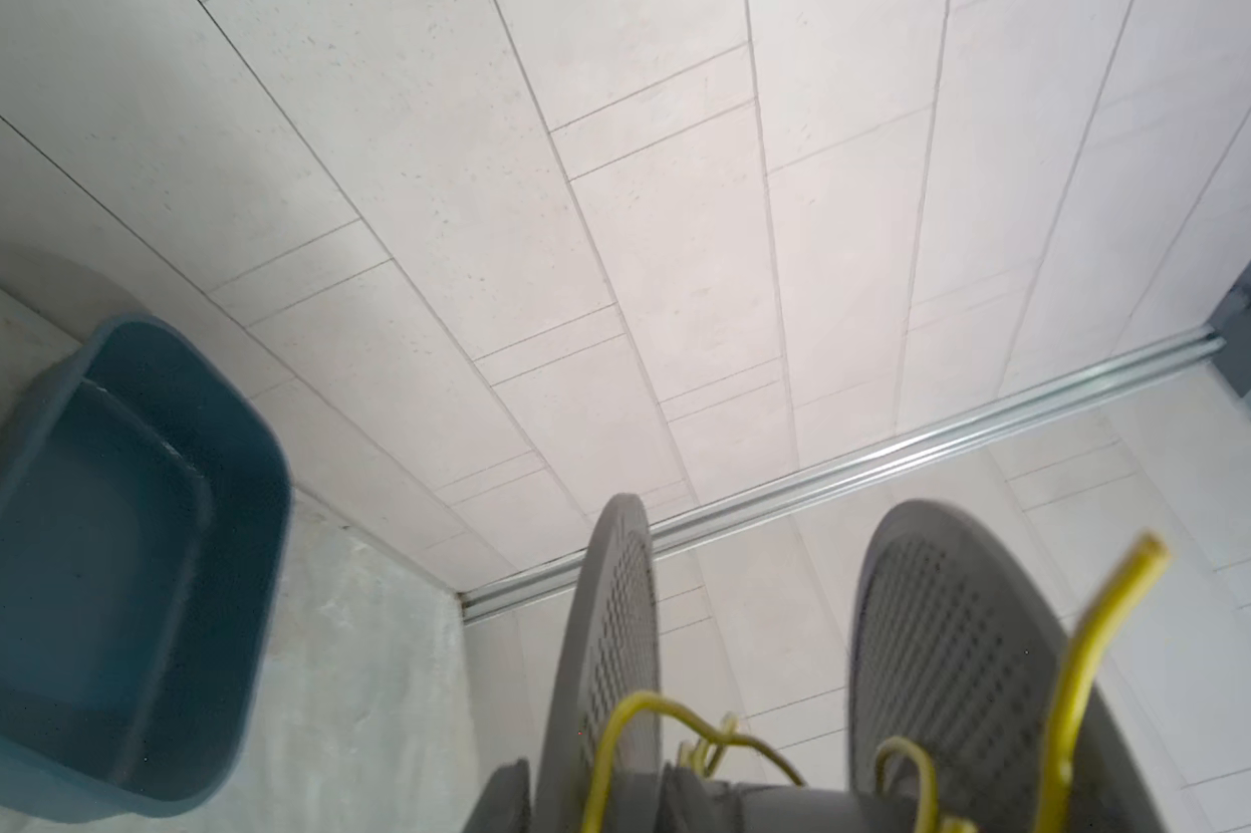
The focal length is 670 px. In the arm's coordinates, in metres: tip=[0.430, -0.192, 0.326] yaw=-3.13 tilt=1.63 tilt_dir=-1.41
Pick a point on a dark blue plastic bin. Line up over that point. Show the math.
Dark blue plastic bin: at (72, 680)
Spot straight below the gripper: (579, 802)
Gap right in the image ≈ 0.038 m (measured in the arm's xy plane; from this camera angle, the point appears left of the landing spot)
Gap up in the image ≈ 0.225 m
Image right, in the arm's axes = (cos(yaw), sin(yaw)) = (cos(-3.13), sin(-3.13)) = (-1.000, -0.012)
Image up, in the arm's axes = (-sin(yaw), cos(yaw)) = (0.012, -1.000)
Move = gap right × image right + gap up × image up = 0.038 × (-1.000, -0.012) + 0.225 × (0.012, -1.000) = (-0.035, -0.225) m
Target = tip + move = (0.430, -0.192) + (-0.035, -0.225) = (0.395, -0.417) m
Distance to move = √((-0.035)² + (-0.225)²) = 0.228 m
Lined up to begin with (within 0.02 m)? 0.228 ≥ 0.02, so no
